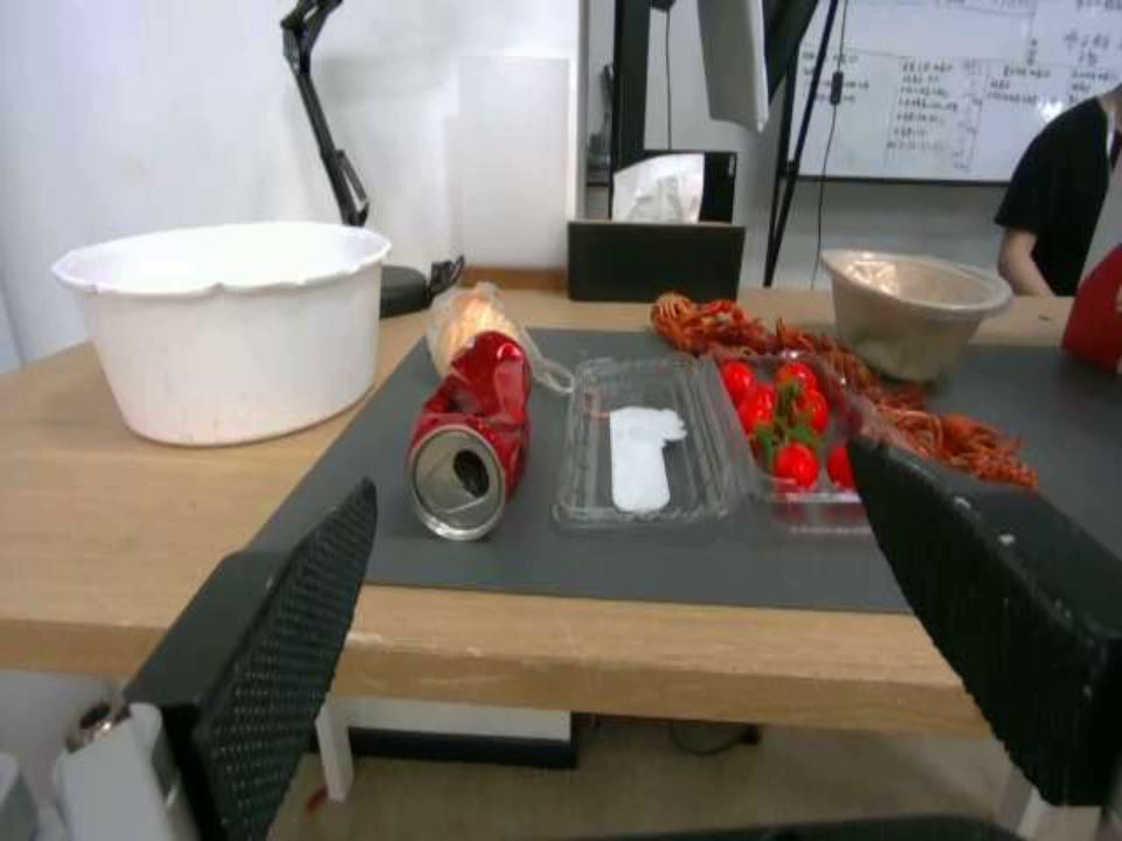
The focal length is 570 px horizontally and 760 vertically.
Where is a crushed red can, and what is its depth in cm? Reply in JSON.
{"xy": [469, 442], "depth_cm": 29.6}
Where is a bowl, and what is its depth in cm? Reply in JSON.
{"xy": [235, 331], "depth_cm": 37.7}
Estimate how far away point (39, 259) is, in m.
0.945
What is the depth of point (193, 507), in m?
0.350
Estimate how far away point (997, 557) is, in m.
0.078
